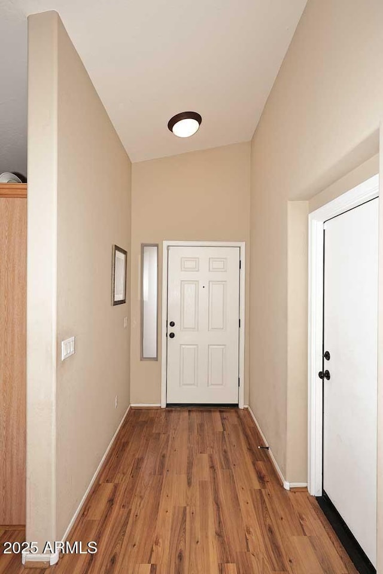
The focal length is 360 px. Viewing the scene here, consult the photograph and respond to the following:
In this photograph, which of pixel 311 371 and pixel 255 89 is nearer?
pixel 311 371

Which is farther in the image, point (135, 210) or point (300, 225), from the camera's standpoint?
point (135, 210)

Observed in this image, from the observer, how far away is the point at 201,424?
3.61 metres

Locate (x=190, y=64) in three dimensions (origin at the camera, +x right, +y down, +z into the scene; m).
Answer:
(-0.01, -1.50, 2.46)

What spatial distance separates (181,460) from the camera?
2.88 meters

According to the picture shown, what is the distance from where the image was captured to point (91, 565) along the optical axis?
178 cm

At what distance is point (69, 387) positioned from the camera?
6.66ft

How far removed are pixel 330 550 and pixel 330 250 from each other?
1638mm

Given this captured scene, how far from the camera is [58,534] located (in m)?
1.85

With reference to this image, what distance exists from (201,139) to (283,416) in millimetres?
2772

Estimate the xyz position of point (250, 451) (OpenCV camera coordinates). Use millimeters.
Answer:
(492, 1376, 3037)

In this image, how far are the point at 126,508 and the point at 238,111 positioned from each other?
127 inches

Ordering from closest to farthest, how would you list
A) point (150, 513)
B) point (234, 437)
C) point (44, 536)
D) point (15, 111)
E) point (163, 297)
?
1. point (44, 536)
2. point (150, 513)
3. point (15, 111)
4. point (234, 437)
5. point (163, 297)

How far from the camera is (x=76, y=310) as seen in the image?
2168 mm

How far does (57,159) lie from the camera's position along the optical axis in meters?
1.82

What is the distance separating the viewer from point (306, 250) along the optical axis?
2.50m

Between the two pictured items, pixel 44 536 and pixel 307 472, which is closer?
pixel 44 536

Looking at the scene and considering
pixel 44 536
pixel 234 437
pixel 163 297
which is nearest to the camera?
pixel 44 536

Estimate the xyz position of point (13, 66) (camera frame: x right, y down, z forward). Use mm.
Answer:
(-1077, -1337, 2201)

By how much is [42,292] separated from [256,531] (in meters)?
1.75

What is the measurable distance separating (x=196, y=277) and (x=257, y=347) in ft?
3.42

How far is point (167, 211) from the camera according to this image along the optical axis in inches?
161

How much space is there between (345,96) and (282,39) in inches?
44.2
